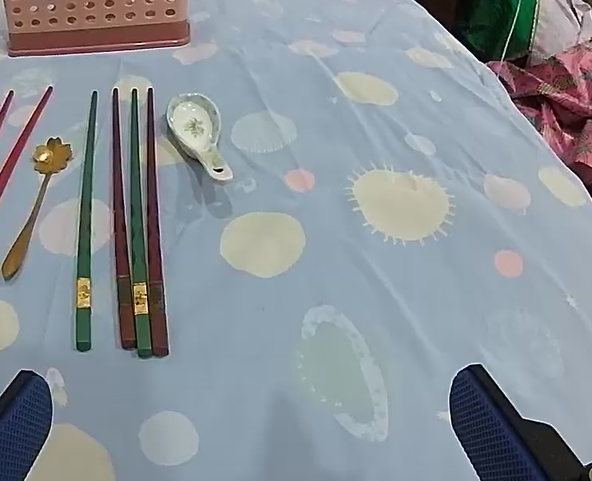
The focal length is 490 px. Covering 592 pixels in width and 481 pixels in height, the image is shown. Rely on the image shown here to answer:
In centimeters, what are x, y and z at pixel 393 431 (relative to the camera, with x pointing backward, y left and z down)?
(-20.1, -4.3, 8.2)

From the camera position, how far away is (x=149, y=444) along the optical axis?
18.4 cm

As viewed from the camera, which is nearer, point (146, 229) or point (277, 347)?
point (277, 347)

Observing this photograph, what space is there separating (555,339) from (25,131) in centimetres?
37.7

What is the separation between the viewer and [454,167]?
33.9 cm

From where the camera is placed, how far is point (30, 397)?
0.094m

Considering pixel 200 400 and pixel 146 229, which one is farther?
pixel 146 229

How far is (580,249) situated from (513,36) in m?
0.830

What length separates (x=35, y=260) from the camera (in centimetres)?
24.3

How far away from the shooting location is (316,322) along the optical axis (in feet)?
0.782

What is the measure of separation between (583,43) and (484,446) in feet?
3.660

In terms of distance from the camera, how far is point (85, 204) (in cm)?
27.4

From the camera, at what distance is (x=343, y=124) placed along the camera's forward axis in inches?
14.15

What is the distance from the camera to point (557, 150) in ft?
2.844

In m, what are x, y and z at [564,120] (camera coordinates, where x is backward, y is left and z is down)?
(-0.902, -0.562, -0.246)

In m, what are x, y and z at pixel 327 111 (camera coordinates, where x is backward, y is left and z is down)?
(-0.369, -0.025, -0.098)

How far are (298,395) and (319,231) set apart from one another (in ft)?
0.339

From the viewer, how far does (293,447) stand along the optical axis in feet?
0.628

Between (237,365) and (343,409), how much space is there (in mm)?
51

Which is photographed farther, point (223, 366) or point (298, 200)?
point (298, 200)

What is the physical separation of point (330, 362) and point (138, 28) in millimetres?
368

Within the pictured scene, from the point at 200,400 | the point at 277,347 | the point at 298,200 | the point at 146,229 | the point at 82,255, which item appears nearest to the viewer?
the point at 200,400

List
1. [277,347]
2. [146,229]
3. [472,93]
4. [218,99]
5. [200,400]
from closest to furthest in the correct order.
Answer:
1. [200,400]
2. [277,347]
3. [146,229]
4. [218,99]
5. [472,93]
